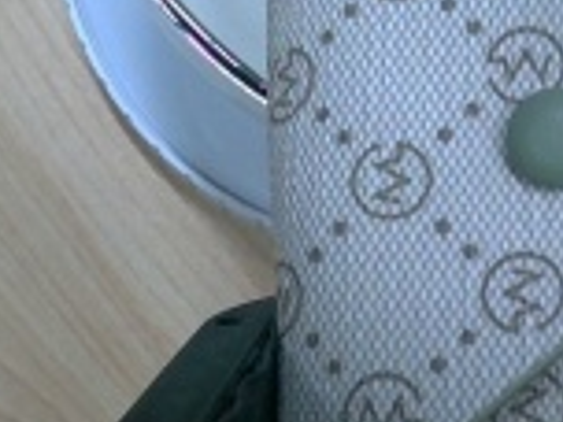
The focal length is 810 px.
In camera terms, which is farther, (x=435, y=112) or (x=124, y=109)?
(x=124, y=109)

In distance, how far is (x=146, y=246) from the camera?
0.216 m

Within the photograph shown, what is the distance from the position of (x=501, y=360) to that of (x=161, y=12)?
0.097 meters

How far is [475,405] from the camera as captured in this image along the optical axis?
0.077 metres

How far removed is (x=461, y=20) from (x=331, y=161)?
20 mm

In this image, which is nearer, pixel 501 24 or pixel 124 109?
pixel 501 24

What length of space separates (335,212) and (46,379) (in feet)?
0.483

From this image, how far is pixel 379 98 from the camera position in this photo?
0.084 m

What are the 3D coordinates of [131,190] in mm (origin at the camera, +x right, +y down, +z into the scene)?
(-36, -4, 219)

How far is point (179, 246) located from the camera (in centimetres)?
21.6

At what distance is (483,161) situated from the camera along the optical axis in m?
0.081

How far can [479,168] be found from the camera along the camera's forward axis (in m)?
0.081

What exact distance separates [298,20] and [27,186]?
0.145 metres

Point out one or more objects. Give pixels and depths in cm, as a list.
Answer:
- little grey pouch (538, 205): 7.9 cm
- white dish (172, 79): 20.9 cm

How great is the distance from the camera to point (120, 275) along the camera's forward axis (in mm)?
215

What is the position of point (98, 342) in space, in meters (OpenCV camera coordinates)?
(-0.044, 0.033, 0.213)

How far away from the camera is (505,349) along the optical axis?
0.253ft
